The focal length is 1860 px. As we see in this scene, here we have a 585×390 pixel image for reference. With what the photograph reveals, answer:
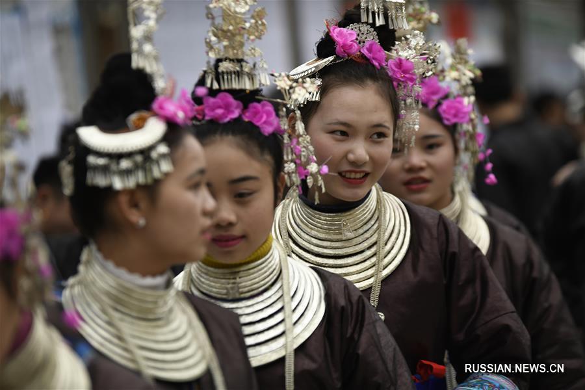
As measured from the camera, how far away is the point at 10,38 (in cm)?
1186

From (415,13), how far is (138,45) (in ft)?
11.4

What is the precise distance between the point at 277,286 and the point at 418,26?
8.18ft

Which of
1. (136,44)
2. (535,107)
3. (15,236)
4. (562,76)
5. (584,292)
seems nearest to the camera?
(15,236)

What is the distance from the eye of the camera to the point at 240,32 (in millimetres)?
5422

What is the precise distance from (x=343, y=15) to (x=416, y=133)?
1.21 m

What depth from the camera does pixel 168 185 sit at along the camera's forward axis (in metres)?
4.36

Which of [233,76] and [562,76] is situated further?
[562,76]

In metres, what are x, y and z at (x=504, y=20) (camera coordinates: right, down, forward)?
(2.50, -2.06, 21.89)

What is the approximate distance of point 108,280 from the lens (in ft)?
14.4

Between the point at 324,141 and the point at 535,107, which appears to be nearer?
the point at 324,141

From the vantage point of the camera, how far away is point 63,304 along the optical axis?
448 centimetres

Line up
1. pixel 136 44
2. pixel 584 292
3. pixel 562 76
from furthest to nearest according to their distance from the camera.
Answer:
1. pixel 562 76
2. pixel 584 292
3. pixel 136 44

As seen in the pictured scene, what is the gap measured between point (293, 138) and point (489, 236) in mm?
2325

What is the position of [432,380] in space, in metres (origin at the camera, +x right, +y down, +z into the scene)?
(0.49, 0.65, 6.47)

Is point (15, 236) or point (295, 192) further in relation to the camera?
point (295, 192)

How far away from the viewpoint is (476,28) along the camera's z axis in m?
23.1

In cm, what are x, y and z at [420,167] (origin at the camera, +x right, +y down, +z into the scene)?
(53, -11, 768)

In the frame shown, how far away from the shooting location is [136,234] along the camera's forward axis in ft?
14.5

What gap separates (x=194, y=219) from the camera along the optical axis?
4449 millimetres

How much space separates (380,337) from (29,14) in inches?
298

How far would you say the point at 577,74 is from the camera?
97.9 feet

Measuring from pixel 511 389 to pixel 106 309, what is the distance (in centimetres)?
217
